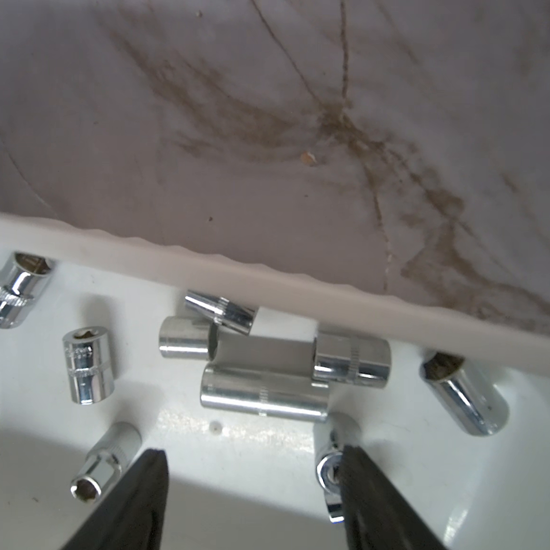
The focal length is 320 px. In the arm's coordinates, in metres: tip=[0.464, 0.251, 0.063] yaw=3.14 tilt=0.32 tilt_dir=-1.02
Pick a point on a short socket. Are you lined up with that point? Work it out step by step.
Short socket: pixel (85, 342)
Spot straight below the gripper: (269, 412)
Offset right in the picture ≈ -0.073 m
Offset up in the picture ≈ 0.021 m
Picture right, in the arm's axes = (cos(yaw), sin(yaw)) = (cos(3.14), sin(3.14)) = (-1.000, 0.002)
Picture up, in the arm's axes = (-sin(yaw), cos(yaw)) = (-0.002, -1.000)
Move = offset right × picture right + offset up × picture up = -0.073 × (-1.000, 0.002) + 0.021 × (-0.002, -1.000) = (0.073, -0.021) m
New position = tip + move = (0.464, 0.251) + (0.073, -0.021) = (0.537, 0.230) m
Distance to move = √(0.073² + (-0.021)²) = 0.076 m
Lined up (within 0.02 m)? 0.076 ≥ 0.02, so no
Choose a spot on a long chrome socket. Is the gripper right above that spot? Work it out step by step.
Long chrome socket: pixel (469, 396)
Spot straight below the gripper: (269, 412)
Offset right in the picture ≈ 0.067 m
Offset up in the picture ≈ 0.013 m
Picture right, in the arm's axes = (cos(yaw), sin(yaw)) = (cos(3.14), sin(3.14)) = (-1.000, 0.002)
Picture up, in the arm's axes = (-sin(yaw), cos(yaw)) = (-0.002, -1.000)
Move = offset right × picture right + offset up × picture up = 0.067 × (-1.000, 0.002) + 0.013 × (-0.002, -1.000) = (-0.067, -0.013) m
New position = tip + move = (0.464, 0.251) + (-0.067, -0.013) = (0.397, 0.238) m
Distance to move = √((-0.067)² + (-0.013)²) = 0.068 m
Lined up (within 0.02 m)? 0.068 ≥ 0.02, so no
